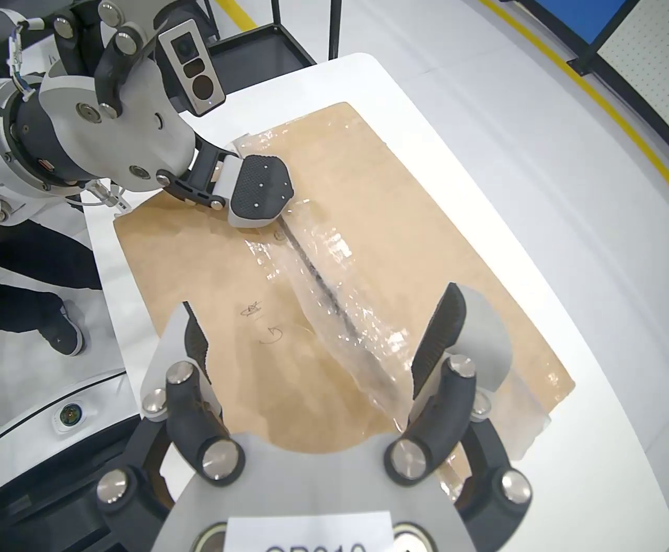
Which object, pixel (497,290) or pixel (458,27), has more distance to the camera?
pixel (458,27)
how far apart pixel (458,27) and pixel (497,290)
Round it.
7 feet
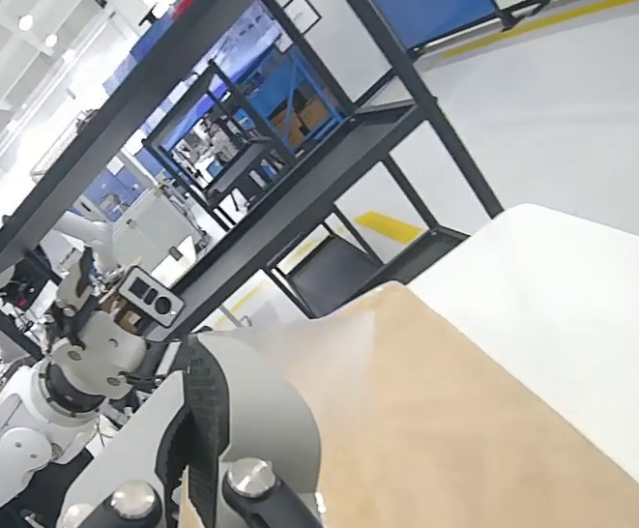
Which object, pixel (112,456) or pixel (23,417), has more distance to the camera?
pixel (23,417)
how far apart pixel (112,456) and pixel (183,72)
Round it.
3 feet
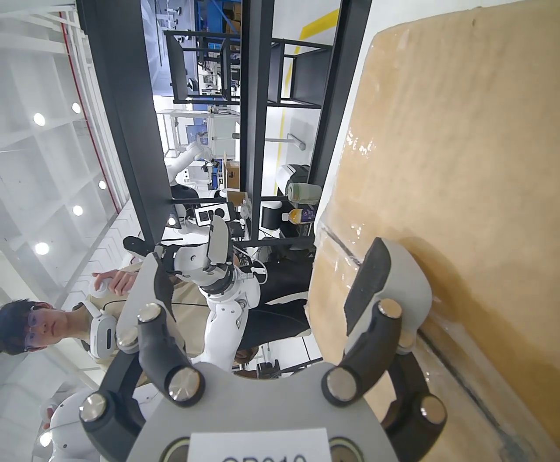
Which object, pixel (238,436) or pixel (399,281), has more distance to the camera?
pixel (399,281)
